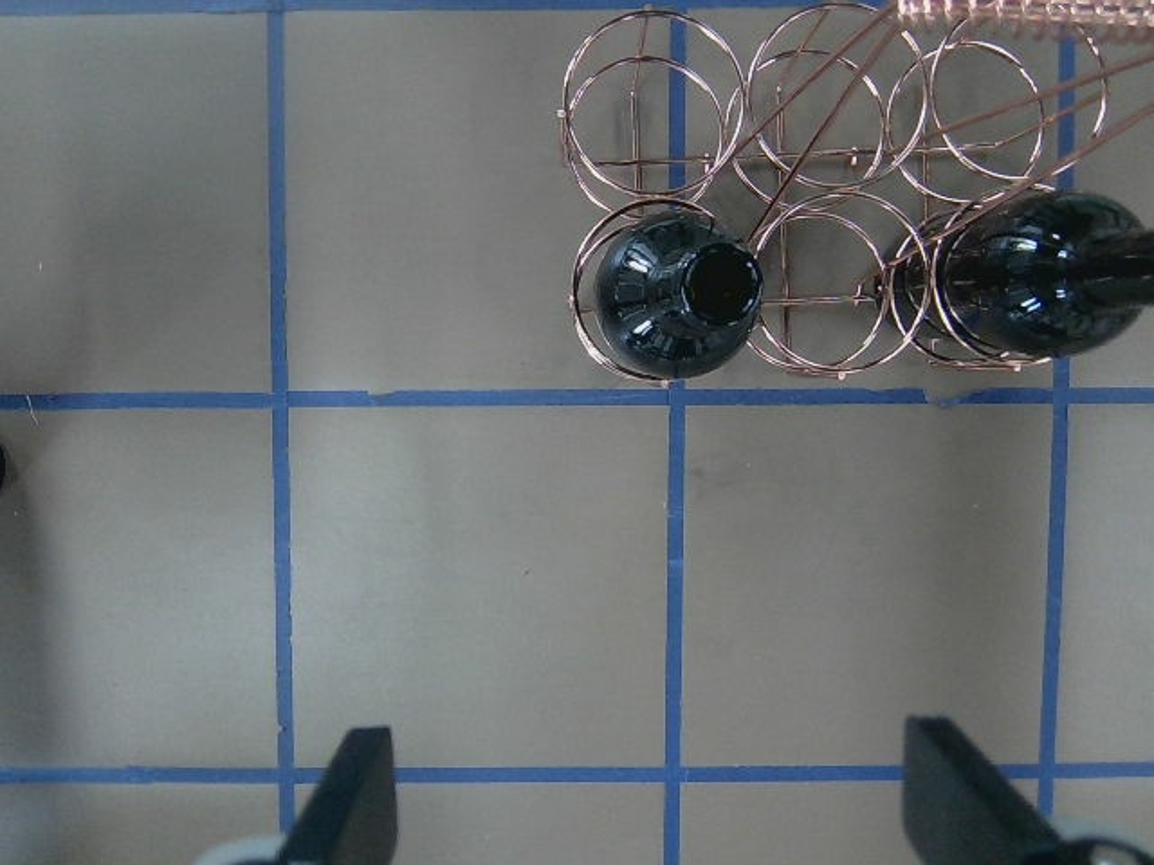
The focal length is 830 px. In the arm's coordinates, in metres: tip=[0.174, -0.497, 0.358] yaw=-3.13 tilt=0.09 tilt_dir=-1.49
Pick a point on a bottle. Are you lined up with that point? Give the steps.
Bottle: pixel (678, 283)
Where the gripper would land: (606, 524)
Gap right in the image ≈ 0.018 m
Gap up in the image ≈ 0.105 m
Image right, in the arm's axes = (cos(yaw), sin(yaw)) = (cos(-3.13), sin(-3.13)) = (-1.000, -0.012)
Image up, in the arm's axes = (-sin(yaw), cos(yaw)) = (0.012, -1.000)
Move = gap right · image right + gap up · image up = 0.018 · (-1.000, -0.012) + 0.105 · (0.012, -1.000) = (-0.017, -0.105) m
New position = tip + move = (0.174, -0.497) + (-0.017, -0.105) = (0.157, -0.602) m
Length of the move = √((-0.017)² + (-0.105)²) = 0.106 m
Lined up (within 0.02 m)? 0.106 ≥ 0.02, so no
